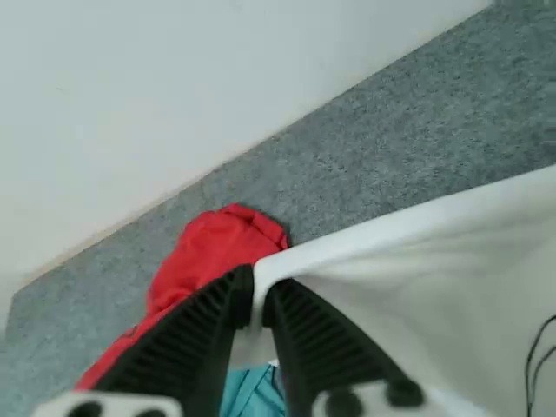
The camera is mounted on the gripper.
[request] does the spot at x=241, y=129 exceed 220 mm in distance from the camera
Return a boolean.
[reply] True
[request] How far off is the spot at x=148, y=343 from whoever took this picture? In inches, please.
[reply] Close to 3.6 in.
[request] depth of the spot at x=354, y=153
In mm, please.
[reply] It's 439 mm away.
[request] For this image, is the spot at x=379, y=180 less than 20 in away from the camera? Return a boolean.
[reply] True
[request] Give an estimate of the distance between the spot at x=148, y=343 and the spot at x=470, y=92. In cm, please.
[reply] Best guess: 42.5 cm.
